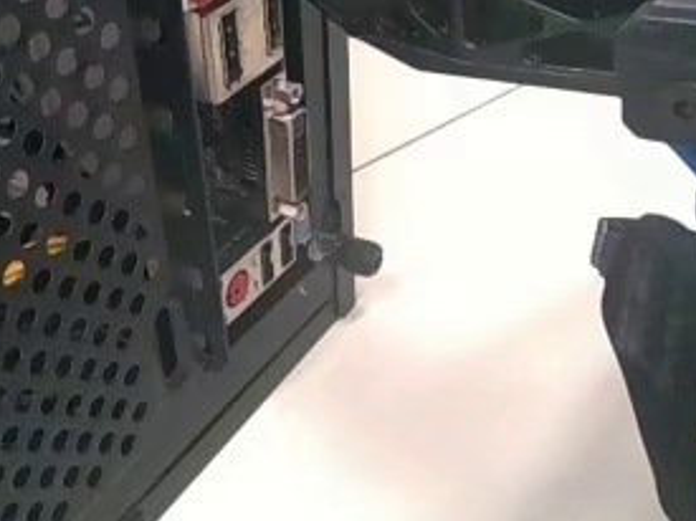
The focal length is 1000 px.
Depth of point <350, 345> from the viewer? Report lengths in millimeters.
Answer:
285 millimetres
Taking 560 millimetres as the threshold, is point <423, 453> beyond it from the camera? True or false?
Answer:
false
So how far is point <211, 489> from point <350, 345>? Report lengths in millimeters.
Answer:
61 millimetres
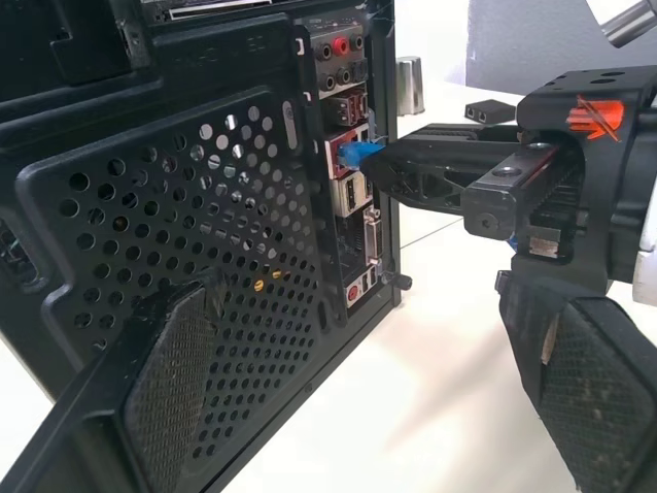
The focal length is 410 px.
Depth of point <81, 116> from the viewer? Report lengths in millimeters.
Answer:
103 millimetres
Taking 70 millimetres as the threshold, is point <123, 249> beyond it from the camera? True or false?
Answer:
true
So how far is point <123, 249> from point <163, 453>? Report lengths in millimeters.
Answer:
73 millimetres
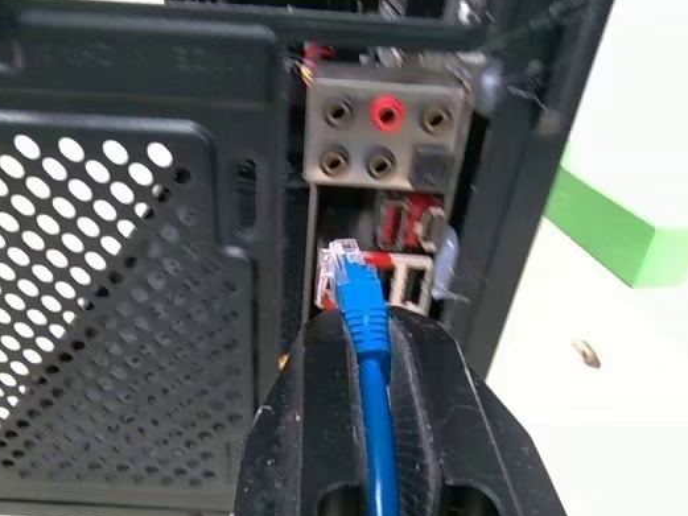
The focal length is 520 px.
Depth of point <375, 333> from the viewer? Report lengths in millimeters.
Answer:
85 millimetres
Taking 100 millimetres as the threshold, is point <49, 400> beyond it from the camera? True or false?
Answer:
true
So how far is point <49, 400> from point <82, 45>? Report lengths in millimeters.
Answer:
114 millimetres
